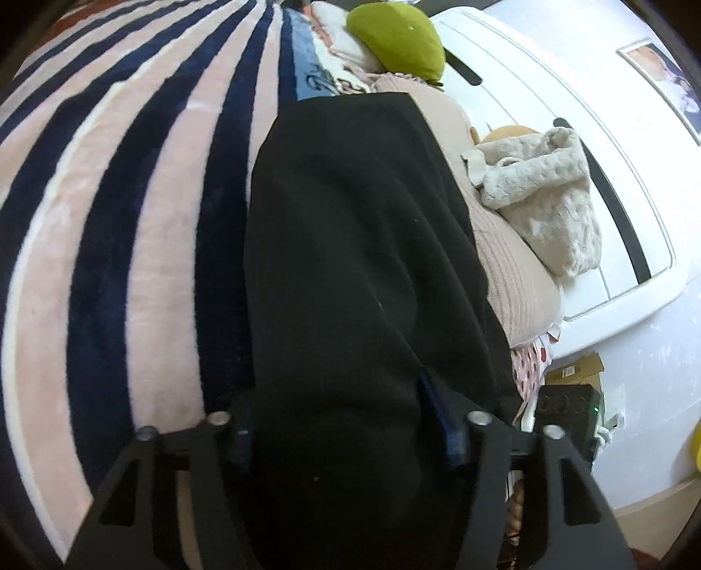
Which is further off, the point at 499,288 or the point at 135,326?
the point at 499,288
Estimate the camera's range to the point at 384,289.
122 millimetres
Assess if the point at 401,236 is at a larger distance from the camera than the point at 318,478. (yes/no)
yes
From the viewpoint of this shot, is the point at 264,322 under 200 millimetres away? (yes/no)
yes
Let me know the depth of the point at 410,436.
90 millimetres
